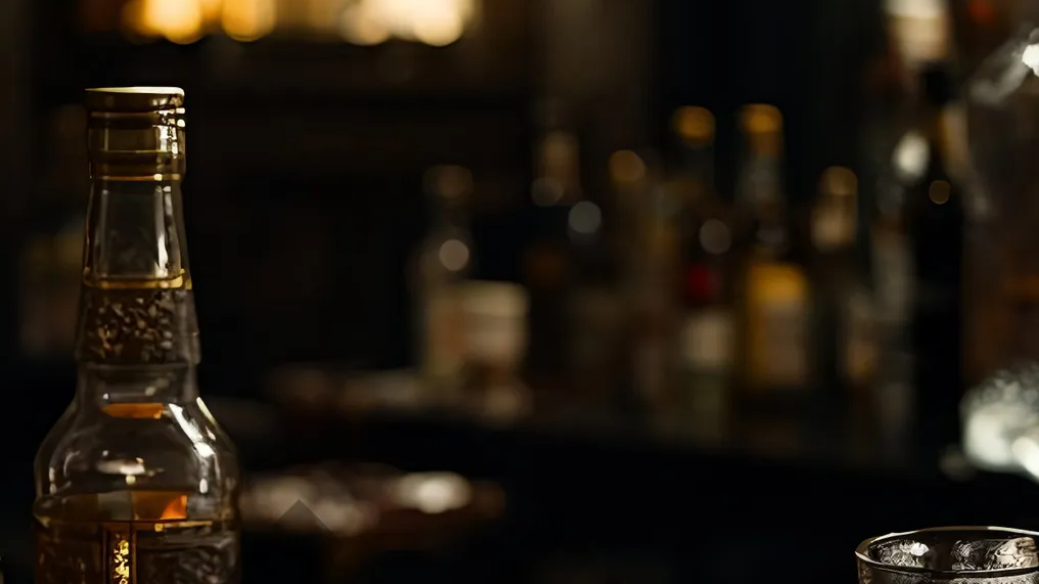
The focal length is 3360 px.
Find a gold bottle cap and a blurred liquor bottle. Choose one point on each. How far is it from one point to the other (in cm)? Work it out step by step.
Gold bottle cap: pixel (136, 132), depth ≈ 108.5 cm
Blurred liquor bottle: pixel (923, 268), depth ≈ 226.4 cm
Difference in the image plane ≈ 44.1 cm
Depth difference = 226.4 - 108.5 = 117.9 cm
Straight-line distance = √(difference in the image plane² + depth difference²) = √(44.1² + 117.9²) = 125.9 cm
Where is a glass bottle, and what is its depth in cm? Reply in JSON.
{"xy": [133, 513], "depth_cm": 112.5}
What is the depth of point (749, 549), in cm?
244.2
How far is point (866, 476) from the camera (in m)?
2.225
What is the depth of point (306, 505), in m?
2.484
